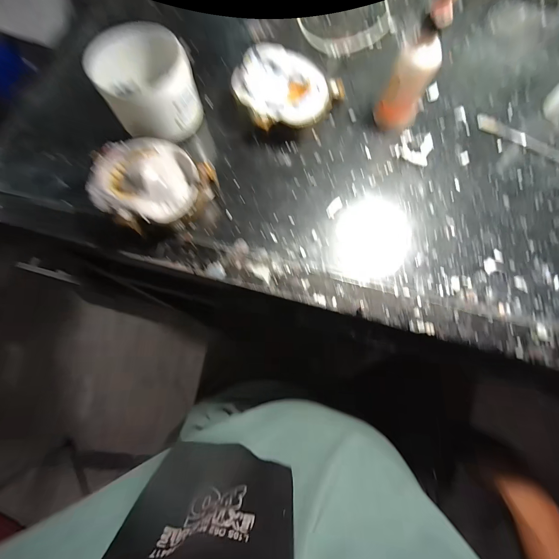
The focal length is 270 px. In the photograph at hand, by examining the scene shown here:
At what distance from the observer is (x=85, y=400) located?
39.37 inches

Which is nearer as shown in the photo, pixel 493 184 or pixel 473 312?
pixel 473 312

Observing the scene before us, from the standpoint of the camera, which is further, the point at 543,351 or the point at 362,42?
the point at 362,42

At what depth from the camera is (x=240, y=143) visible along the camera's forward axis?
30.5 cm

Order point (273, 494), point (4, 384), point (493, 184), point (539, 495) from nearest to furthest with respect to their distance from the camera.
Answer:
point (273, 494), point (493, 184), point (539, 495), point (4, 384)

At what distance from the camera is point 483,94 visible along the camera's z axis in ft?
1.040

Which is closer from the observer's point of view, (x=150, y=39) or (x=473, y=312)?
(x=473, y=312)

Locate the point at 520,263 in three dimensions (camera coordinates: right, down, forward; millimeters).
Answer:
(225, -15, 251)

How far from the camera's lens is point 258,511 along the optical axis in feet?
0.567

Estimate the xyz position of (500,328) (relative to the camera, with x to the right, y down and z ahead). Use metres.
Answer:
(0.193, 0.042, 0.235)

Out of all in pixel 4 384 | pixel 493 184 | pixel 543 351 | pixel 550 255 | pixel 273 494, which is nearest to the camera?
pixel 273 494

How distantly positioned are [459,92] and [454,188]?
0.443 feet

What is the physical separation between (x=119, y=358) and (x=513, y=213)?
1137mm

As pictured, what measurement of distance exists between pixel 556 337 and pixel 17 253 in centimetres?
180.7

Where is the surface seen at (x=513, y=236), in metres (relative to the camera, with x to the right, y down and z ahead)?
(0.224, -0.041, 0.258)

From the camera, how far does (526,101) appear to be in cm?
31.0

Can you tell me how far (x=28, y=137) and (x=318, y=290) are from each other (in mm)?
374

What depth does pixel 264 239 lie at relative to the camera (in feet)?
0.876

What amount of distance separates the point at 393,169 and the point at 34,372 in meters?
1.645

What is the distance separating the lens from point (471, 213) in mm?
270

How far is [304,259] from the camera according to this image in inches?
10.26

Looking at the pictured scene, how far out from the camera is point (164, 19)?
37.5 cm

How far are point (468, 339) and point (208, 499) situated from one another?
0.788 feet
